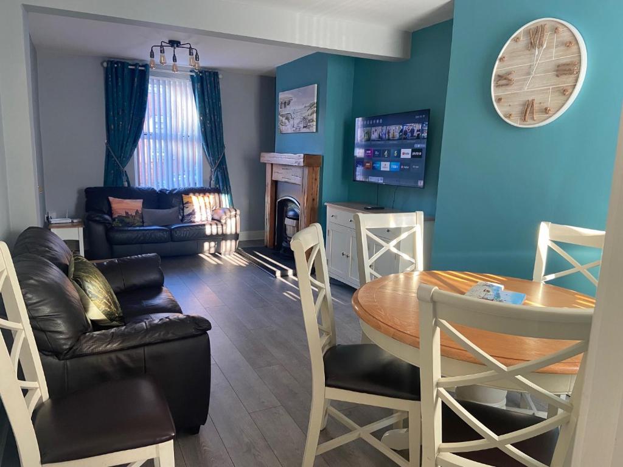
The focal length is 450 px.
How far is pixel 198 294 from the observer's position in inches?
175

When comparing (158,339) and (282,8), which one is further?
(282,8)

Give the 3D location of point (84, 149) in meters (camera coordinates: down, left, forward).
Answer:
(-1.15, 3.10, 6.23)

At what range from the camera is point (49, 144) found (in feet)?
19.8

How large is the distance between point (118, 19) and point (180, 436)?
9.77 ft

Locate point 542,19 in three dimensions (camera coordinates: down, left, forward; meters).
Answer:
(-1.33, -1.44, 2.83)

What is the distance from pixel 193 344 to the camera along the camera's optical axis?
209cm

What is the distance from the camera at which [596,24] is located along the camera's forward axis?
2.59 meters

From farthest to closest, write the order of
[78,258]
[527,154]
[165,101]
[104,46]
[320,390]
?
[165,101] → [104,46] → [527,154] → [78,258] → [320,390]

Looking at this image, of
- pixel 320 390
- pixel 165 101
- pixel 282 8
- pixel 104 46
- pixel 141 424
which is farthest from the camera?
pixel 165 101

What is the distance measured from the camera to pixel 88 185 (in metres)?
6.29

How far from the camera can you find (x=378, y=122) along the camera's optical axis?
4.71m

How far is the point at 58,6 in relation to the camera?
3197 millimetres

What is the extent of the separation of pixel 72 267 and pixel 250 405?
1.18 m

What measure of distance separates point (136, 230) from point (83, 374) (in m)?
4.06

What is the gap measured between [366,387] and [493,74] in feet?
7.93

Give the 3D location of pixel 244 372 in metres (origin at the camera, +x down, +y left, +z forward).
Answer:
(0.88, 0.42, 2.87)

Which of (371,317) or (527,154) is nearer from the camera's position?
(371,317)

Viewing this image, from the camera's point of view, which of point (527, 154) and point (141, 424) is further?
point (527, 154)

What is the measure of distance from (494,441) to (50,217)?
5663 millimetres

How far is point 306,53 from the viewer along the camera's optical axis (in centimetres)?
555

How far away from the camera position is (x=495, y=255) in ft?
10.5

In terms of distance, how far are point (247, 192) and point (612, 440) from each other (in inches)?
277
